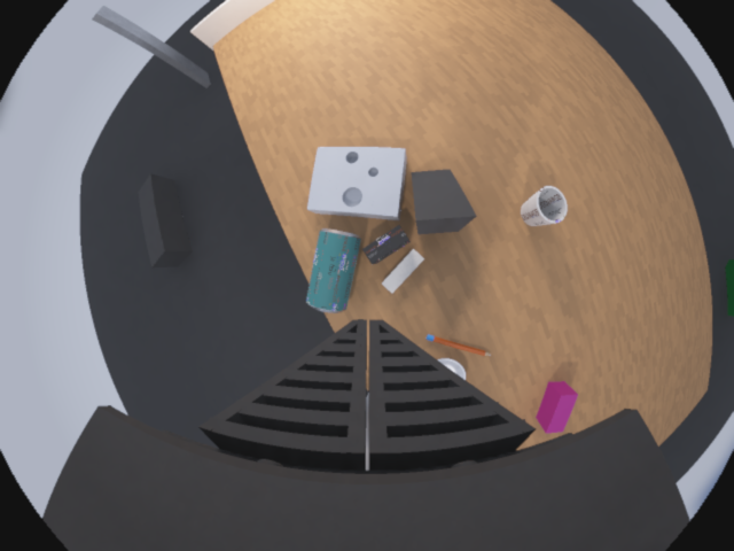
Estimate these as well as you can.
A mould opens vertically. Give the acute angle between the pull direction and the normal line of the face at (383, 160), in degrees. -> 0 deg
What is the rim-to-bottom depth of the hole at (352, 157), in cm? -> 2.2cm
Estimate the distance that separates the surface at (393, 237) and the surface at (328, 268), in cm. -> 10.5cm
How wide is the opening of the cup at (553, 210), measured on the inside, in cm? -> 4.7cm
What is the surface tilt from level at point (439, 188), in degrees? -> 53 deg
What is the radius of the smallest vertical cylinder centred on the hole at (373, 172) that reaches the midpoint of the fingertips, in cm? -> 17.5cm
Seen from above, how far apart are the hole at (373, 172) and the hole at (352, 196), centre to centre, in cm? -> 5.1cm
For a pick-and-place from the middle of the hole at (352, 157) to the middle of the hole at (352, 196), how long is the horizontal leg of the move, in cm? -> 6.8cm
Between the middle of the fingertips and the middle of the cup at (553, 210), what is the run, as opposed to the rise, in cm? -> 23.9cm
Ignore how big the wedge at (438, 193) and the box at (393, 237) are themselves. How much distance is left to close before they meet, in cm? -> 1.6cm
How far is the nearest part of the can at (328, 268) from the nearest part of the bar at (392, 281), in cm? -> 4.6cm
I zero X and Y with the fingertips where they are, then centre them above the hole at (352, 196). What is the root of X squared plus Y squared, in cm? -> 15.4cm
